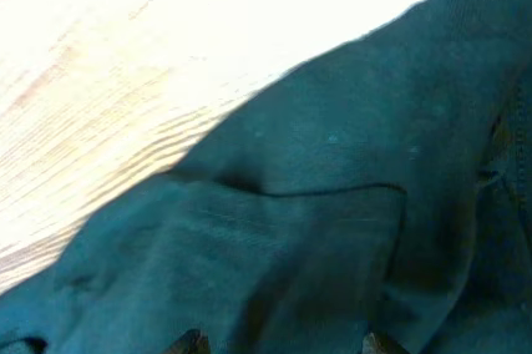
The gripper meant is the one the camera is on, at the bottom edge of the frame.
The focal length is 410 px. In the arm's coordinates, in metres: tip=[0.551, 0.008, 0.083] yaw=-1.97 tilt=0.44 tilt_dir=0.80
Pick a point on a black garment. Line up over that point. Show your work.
Black garment: pixel (366, 211)
Going straight down, the gripper lands at: (368, 235)
Offset right in the picture ~ 0.001 m
Offset up in the picture ~ 0.015 m
Picture right, in the arm's axes = (cos(yaw), sin(yaw)) = (cos(-1.97), sin(-1.97)) = (-0.389, -0.921)
Picture up, in the arm's axes = (-sin(yaw), cos(yaw)) = (0.921, -0.389)
Move = offset right * picture right + offset up * picture up = 0.001 * (-0.389, -0.921) + 0.015 * (0.921, -0.389) = (0.013, -0.007) m
Goal = tip + move = (0.551, 0.008) + (0.013, -0.007) = (0.564, 0.001) m
Length of the move = sqrt(0.013**2 + (-0.007)**2) = 0.015 m
Already lined up (within 0.02 m)? 0.015 < 0.02, so yes
